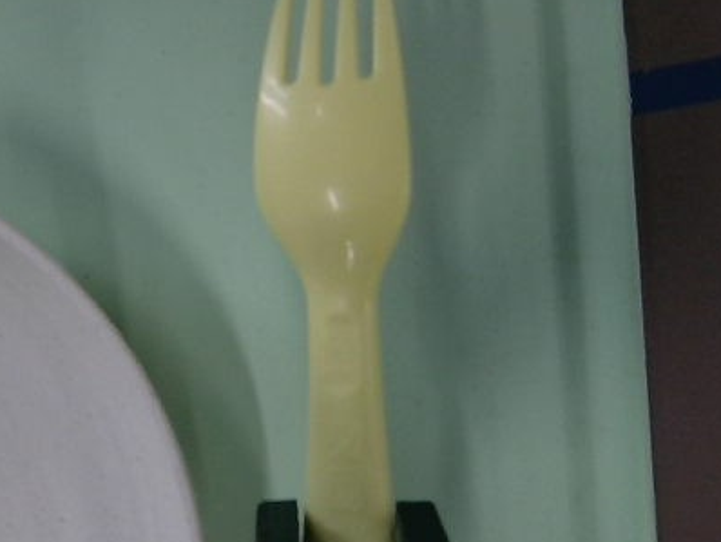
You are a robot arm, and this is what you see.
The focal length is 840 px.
what is distance between the spot at pixel x=654, y=193 and the spot at pixel x=191, y=53
Options: 95 centimeters | 23 centimeters | 11 centimeters | 46 centimeters
-> 11 centimeters
Tell me how far into the scene the spot at pixel x=191, y=53 sits, measured from the camera.
Options: 31 centimeters | 19 centimeters | 87 centimeters | 52 centimeters
-> 19 centimeters
How far is the spot at pixel x=216, y=178 from the spot at pixel x=685, y=521?
Options: 14 centimeters | 2 centimeters | 7 centimeters | 4 centimeters
-> 14 centimeters
Need depth of the spot at pixel x=216, y=178 from the camera.
Options: 27 centimeters | 19 centimeters
-> 19 centimeters
Determine whether the spot at pixel x=654, y=193 is positioned at a distance of less than 10 centimeters from the camera.
Options: Yes | No
-> No
